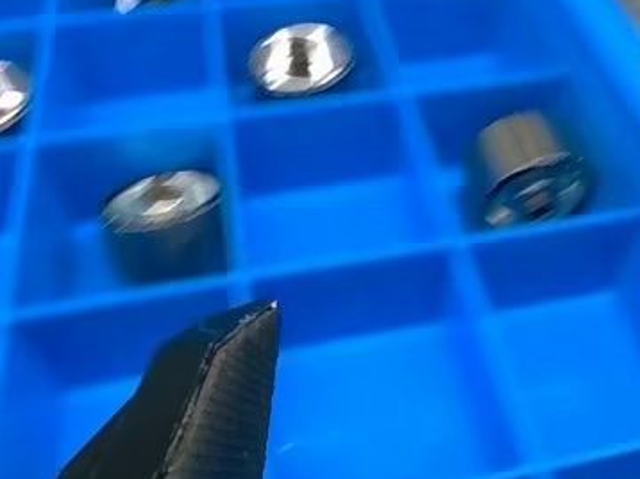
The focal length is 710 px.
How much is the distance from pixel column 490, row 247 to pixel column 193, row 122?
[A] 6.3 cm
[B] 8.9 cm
[B]
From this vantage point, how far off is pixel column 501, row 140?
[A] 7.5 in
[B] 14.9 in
[A]
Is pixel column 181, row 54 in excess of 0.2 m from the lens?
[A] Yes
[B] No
[A]
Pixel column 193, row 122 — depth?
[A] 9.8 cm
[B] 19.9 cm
[B]
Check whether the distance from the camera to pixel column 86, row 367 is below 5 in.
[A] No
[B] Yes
[A]
